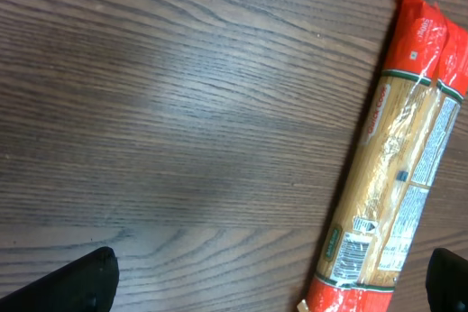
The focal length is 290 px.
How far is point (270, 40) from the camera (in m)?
0.209
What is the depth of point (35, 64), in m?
0.164
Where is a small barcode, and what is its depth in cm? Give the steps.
Location: (352, 254)
Edges: (343, 282), (358, 235)
Apparent size = sqrt((358 - 343)^2 + (282 - 235)^2) = 49 px
Real size: about 4.3 cm
Distance from the camera = focal length * real size / apparent size = 290 * 4.3 / 49 = 25.4 cm
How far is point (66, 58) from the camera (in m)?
0.168
